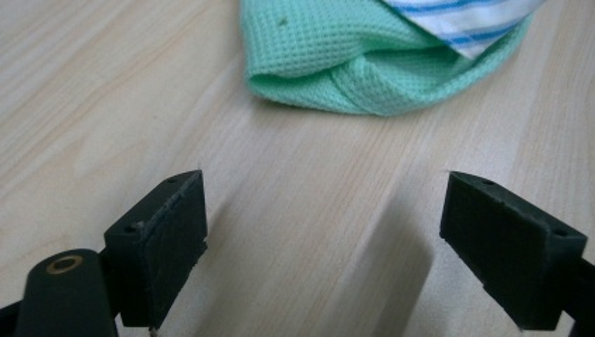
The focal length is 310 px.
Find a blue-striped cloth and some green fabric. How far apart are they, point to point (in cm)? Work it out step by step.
Blue-striped cloth: pixel (468, 23), depth ≈ 11.7 cm
Green fabric: pixel (341, 59), depth ≈ 11.7 cm
Gap in the image plane ≈ 5.1 cm
Depth gap = 11.7 − 11.7 = 0.0 cm
Straight-line distance = √(gap in the image plane² + depth gap²) = √(5.1² + 0.0²) = 5.1 cm
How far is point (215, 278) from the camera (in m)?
0.103
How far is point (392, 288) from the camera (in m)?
0.104
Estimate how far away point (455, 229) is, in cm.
8.7
